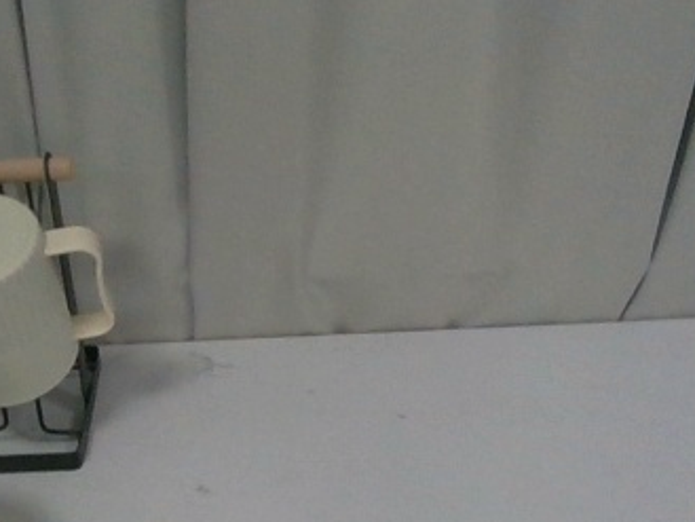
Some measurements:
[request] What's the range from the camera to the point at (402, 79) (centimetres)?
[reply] ~54.6 centimeters
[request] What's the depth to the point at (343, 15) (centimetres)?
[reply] ~51.9 centimeters
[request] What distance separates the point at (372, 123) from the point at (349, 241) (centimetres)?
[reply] ~8.9 centimeters
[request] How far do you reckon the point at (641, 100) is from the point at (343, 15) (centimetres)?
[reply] ~20.1 centimeters
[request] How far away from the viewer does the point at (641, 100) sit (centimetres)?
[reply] ~57.2 centimeters
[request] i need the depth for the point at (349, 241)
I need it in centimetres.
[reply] ~60.3 centimeters
